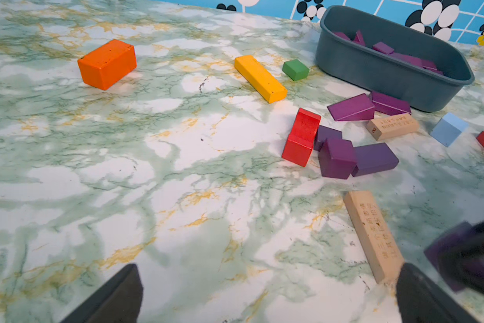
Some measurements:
| the storage bin at (378,75) left or right of hand | right |
| gripper tip distance to the orange block at (107,64) | 11.6 inches |
| sideways move to the light-blue cube at (448,128) | 10.0 inches right |
| gripper approach distance the light-blue cube at (448,128) | 10.2 inches |
